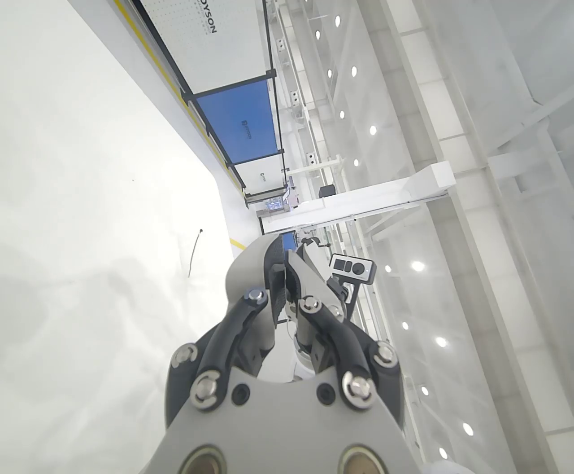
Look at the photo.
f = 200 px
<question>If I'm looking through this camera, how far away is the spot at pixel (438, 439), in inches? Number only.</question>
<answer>145.7</answer>
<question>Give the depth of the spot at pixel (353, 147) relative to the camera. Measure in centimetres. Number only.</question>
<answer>447.0</answer>
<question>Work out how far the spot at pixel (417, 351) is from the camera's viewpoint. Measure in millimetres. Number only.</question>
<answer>3817</answer>
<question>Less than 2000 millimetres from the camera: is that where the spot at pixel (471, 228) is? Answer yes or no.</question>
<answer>No.</answer>
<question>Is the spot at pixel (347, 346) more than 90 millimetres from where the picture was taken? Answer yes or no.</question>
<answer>No.</answer>
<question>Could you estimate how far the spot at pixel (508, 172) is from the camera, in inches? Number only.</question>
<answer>96.9</answer>
